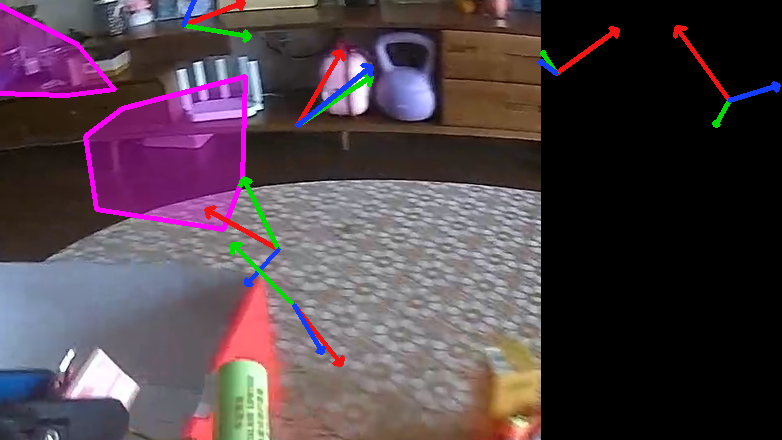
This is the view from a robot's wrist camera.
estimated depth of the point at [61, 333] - 42.7 cm
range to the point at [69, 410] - 17.0 cm
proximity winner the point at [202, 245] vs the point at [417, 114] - The point at [202, 245]
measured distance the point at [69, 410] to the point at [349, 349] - 30.7 cm
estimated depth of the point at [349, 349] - 44.7 cm
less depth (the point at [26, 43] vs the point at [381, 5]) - The point at [381, 5]
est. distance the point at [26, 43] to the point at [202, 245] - 196.4 cm
